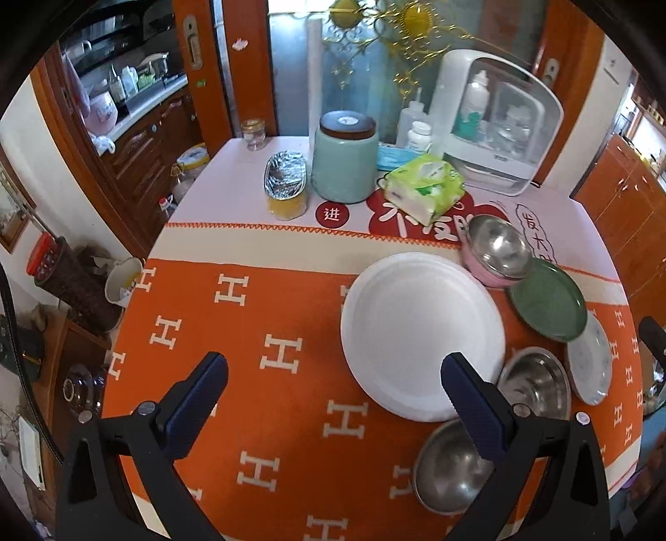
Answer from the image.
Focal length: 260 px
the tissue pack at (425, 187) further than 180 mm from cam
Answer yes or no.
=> Yes
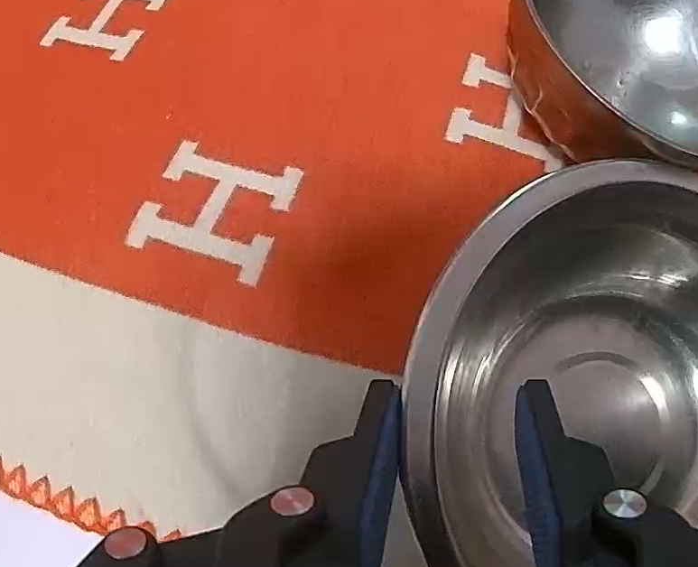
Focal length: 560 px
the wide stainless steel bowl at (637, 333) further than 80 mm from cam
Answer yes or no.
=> Yes
